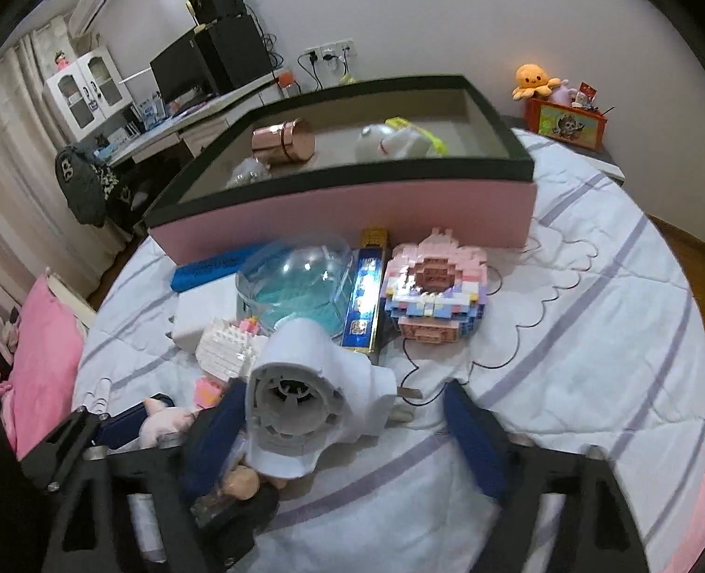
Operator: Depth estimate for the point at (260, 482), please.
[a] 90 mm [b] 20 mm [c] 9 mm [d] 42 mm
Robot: a
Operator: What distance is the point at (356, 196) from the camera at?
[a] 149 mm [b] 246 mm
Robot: a
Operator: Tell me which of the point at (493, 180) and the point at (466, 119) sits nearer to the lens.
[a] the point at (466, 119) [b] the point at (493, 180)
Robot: b
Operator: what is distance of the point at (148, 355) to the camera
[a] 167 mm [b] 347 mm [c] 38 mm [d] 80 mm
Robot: a
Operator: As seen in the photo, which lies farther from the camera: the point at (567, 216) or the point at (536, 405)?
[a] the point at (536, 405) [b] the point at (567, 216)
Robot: b
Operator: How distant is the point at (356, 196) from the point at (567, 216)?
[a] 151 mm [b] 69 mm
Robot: a
